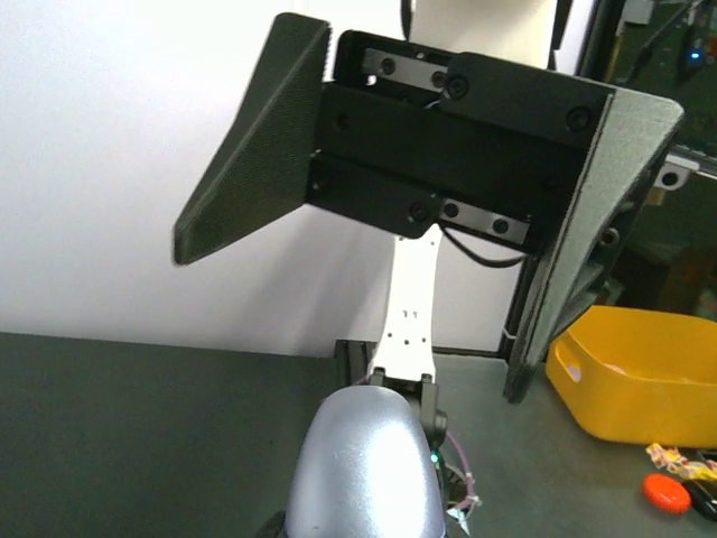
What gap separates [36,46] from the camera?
0.612 metres

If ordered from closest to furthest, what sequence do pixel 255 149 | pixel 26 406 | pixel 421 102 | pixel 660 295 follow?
pixel 255 149, pixel 421 102, pixel 26 406, pixel 660 295

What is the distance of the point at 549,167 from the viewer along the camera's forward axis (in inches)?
6.41

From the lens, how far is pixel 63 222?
69.6 centimetres

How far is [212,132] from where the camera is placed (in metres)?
0.660

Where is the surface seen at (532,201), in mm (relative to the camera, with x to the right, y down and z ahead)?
(61, -24, 170)

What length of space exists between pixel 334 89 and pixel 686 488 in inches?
25.84

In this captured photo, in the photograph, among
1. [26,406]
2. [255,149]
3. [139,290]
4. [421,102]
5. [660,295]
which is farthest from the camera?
[660,295]

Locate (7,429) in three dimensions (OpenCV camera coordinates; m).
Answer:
(-0.400, 0.183, 0.550)

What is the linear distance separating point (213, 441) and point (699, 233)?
2.990 meters

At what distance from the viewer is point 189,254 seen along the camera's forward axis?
0.437ft

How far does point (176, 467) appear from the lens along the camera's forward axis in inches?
20.91

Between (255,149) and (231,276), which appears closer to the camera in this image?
(255,149)

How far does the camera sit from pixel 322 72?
0.563 feet

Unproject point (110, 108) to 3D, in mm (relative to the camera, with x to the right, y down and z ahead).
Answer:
(-327, -212, 642)

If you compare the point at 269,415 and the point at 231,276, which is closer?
the point at 269,415

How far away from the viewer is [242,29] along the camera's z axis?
2.021 ft

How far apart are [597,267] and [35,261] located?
787 millimetres

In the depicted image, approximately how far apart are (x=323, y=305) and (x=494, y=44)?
2.067 ft

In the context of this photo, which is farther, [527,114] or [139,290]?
[139,290]

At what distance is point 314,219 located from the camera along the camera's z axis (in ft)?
2.355

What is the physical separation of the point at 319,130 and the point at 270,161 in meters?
0.039
